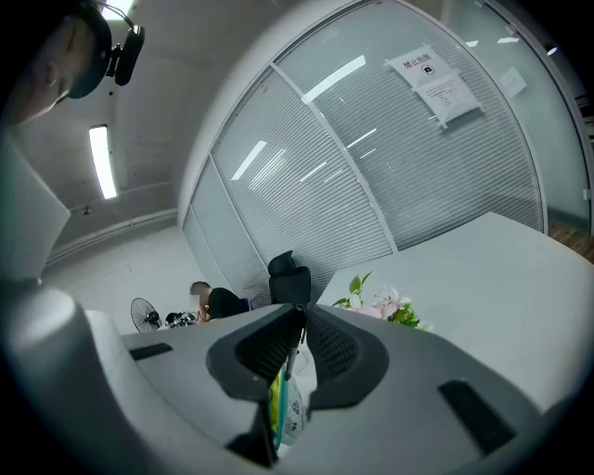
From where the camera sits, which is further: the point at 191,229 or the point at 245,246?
the point at 191,229

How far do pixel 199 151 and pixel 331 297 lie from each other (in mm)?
2119

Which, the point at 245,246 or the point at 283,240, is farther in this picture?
the point at 245,246

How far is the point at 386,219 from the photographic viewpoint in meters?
0.702

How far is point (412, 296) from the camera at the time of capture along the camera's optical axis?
369 mm

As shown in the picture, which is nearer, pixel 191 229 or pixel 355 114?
pixel 355 114

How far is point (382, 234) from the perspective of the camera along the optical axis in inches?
28.76

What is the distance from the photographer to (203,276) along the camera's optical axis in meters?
2.593

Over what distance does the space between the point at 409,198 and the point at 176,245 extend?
369.1 centimetres

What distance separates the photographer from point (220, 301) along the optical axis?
40.94 inches

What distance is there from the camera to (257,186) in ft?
3.567

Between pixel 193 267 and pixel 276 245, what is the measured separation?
8.212 ft

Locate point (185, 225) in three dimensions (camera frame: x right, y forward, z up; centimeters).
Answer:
(-229.7, 238.0, 20.3)

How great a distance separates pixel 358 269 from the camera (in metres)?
0.779

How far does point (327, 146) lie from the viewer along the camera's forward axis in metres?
0.738

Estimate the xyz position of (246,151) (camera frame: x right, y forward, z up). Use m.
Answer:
(-0.445, 1.044, 0.713)

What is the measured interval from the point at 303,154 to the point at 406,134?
60.6 cm

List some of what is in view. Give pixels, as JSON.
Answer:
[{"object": "pouch", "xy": [278, 408]}, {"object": "pen", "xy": [296, 341]}]
